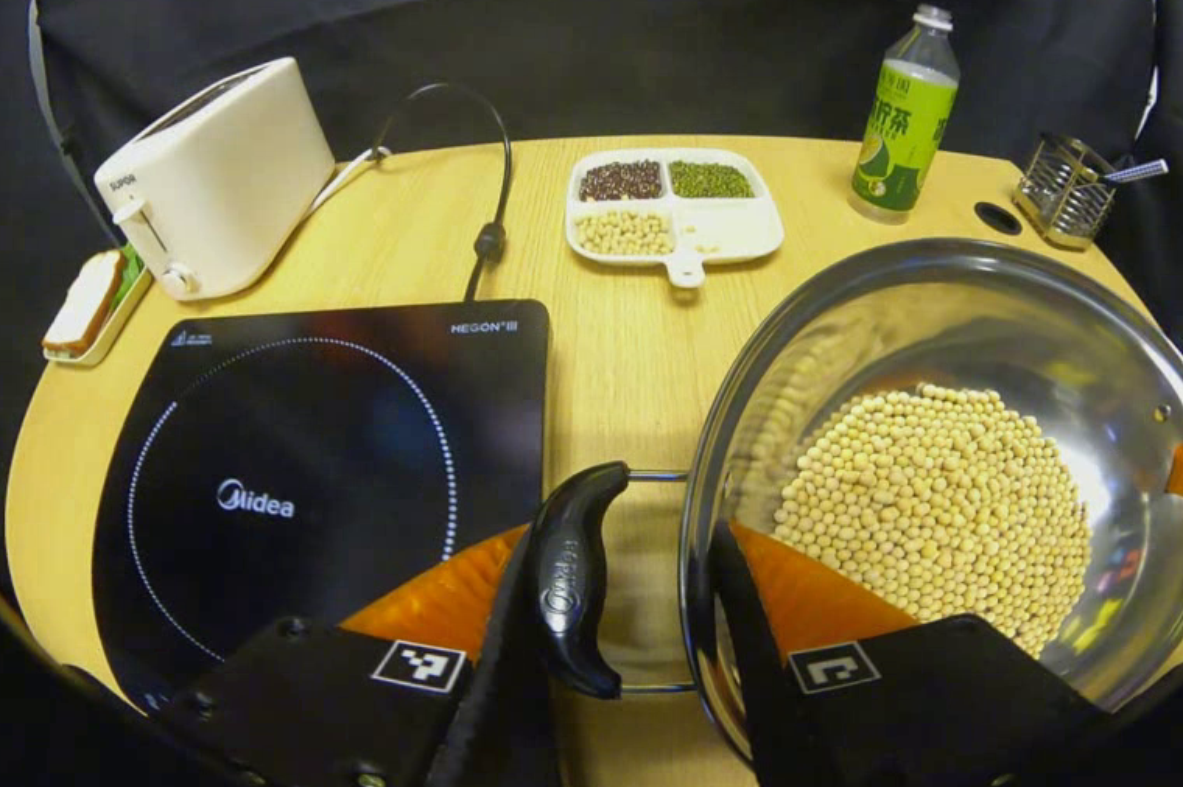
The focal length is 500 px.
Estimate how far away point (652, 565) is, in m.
0.191
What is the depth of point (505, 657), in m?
0.073
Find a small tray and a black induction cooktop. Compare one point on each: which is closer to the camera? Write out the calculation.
Small tray: pixel (727, 229), depth ~ 33.7 cm
Black induction cooktop: pixel (332, 431), depth ~ 17.9 cm
Compare the depths: 17.9 < 33.7
Answer: black induction cooktop
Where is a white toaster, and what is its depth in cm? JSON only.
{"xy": [229, 167], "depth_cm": 25.1}
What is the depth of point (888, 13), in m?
0.425
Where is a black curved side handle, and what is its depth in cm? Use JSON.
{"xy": [567, 551], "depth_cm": 11.2}
